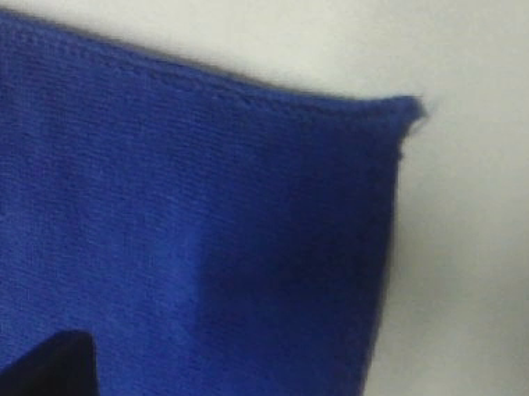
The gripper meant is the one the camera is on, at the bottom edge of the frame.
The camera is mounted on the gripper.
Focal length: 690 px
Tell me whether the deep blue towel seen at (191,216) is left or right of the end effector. Left, judging by the image.
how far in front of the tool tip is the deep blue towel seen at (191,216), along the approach About 2.9 centimeters.
